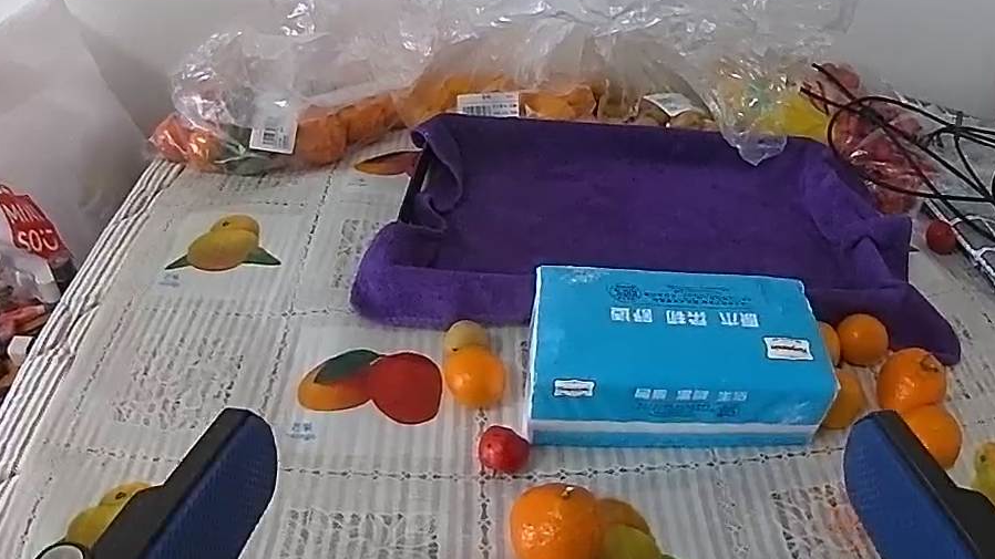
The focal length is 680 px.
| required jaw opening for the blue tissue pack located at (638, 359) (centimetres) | 9.3 |
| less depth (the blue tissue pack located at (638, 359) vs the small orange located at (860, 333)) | blue tissue pack |
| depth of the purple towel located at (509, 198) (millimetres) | 522 |
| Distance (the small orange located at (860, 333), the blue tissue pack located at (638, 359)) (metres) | 0.163 |
